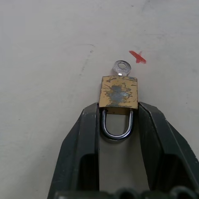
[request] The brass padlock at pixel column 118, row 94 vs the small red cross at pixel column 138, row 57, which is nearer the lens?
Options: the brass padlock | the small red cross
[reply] the brass padlock
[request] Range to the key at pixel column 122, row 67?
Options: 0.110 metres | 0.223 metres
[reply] 0.110 metres
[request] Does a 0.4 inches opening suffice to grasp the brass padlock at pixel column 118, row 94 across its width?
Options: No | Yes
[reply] No
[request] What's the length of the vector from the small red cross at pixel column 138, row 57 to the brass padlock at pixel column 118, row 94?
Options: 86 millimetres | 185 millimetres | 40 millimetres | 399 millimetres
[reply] 40 millimetres
